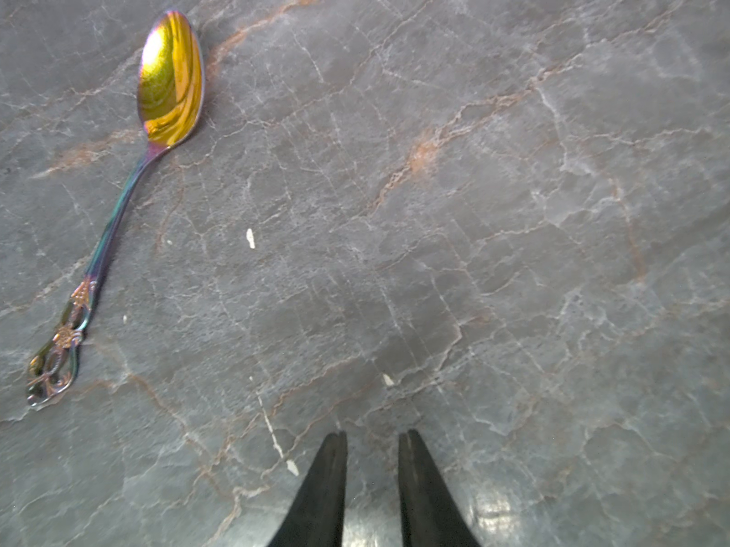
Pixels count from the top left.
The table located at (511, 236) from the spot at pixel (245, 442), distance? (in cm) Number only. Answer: 14
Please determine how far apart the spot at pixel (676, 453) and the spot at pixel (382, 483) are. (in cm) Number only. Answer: 11
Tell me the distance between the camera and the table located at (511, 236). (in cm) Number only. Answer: 13
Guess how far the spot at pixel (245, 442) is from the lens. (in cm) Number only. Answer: 12
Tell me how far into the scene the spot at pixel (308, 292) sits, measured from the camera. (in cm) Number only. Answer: 13
